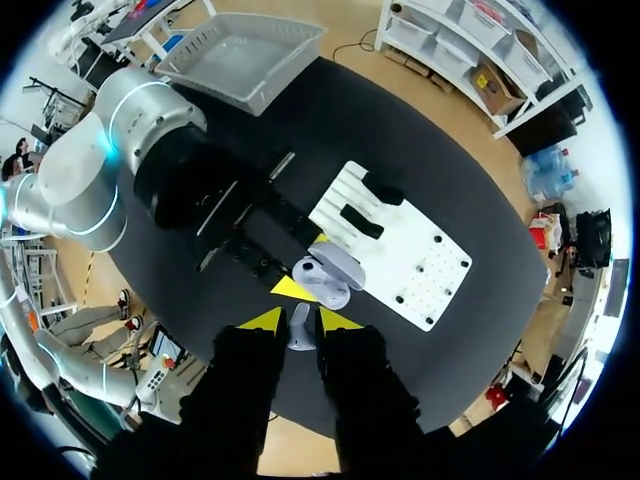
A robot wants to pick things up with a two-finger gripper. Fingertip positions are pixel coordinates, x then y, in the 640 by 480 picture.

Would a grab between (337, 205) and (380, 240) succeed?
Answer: Yes

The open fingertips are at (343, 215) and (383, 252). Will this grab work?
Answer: No

